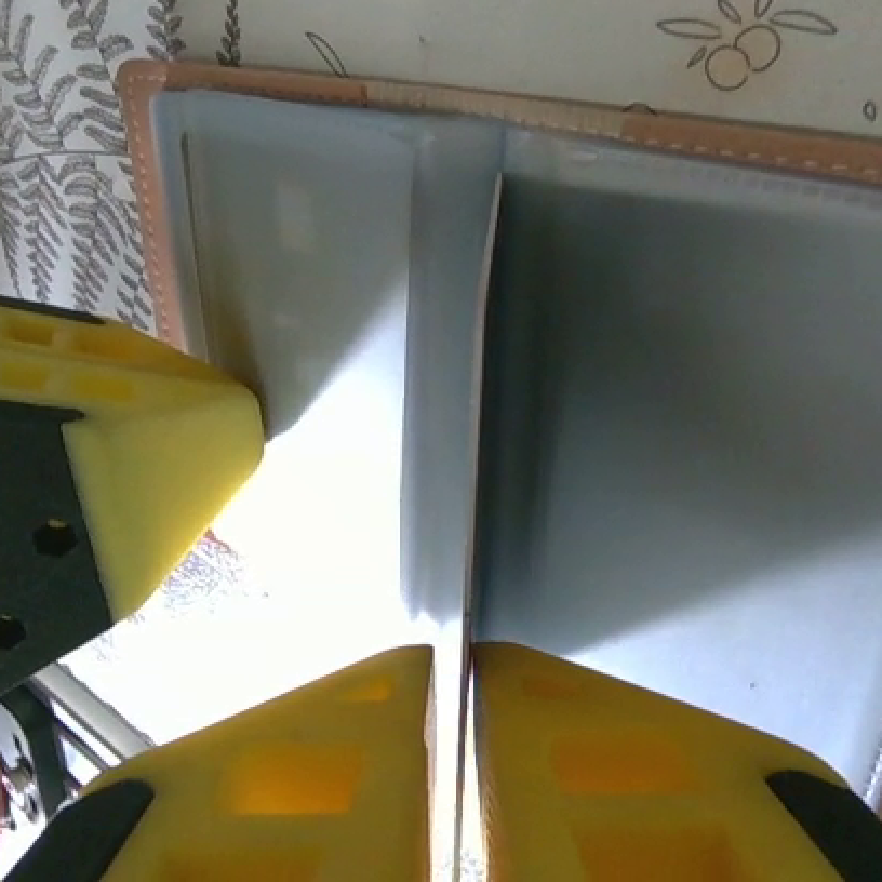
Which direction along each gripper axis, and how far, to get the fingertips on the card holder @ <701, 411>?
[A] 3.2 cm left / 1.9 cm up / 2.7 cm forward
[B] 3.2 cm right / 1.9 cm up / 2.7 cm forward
[B]

